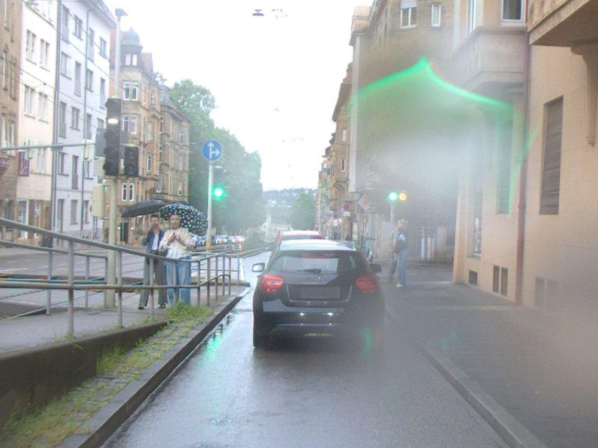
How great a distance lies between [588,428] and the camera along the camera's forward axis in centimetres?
717

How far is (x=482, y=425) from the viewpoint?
7782 mm

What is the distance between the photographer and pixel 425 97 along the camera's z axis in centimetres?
5250

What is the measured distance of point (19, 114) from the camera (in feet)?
205

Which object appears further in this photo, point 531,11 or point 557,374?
point 531,11

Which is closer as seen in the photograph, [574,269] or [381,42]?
[574,269]

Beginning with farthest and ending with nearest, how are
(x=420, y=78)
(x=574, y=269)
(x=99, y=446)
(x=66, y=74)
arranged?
(x=66, y=74), (x=420, y=78), (x=574, y=269), (x=99, y=446)

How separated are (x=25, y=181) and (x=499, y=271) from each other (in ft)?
157

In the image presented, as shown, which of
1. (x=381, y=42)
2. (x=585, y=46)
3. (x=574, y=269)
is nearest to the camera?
(x=585, y=46)

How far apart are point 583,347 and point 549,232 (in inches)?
214

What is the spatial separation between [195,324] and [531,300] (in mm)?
7433

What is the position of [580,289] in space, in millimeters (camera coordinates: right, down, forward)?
(4523, 1008, 15328)

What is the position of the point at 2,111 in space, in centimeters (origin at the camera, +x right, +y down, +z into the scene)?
(-1702, -613, 5609)

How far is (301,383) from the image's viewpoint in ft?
32.6

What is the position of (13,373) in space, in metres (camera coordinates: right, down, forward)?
(-1.92, 0.96, 6.55)

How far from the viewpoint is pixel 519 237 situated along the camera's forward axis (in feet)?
64.9

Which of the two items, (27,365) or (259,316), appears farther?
(259,316)

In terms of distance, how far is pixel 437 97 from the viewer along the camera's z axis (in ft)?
172

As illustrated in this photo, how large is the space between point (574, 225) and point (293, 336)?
19.5ft

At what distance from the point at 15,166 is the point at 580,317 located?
52106 mm

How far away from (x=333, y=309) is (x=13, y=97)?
53.1 meters

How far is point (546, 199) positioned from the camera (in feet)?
58.5

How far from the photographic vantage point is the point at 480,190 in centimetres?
2584
